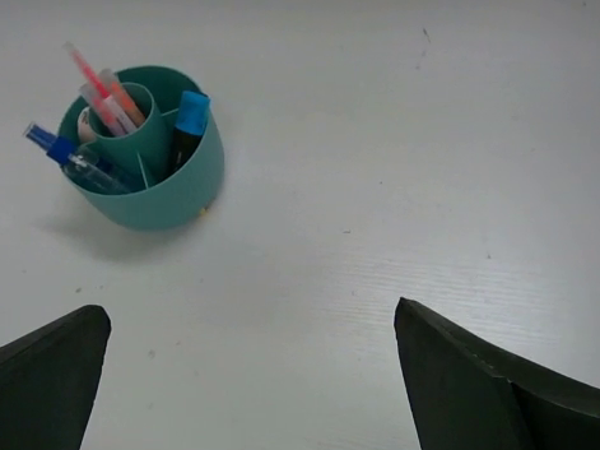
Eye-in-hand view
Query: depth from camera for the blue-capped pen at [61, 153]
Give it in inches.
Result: approx. 17.1 inches
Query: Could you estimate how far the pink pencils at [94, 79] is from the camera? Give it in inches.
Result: approx. 17.4 inches
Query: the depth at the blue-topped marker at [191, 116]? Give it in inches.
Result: approx. 17.2 inches
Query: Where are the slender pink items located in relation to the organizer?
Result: The slender pink items are in the inner compartment of the organizer.
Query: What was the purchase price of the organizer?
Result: The price of the organizer cannot be determined from the photo.
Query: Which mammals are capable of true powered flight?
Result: Bats
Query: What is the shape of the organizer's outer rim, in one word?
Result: Round
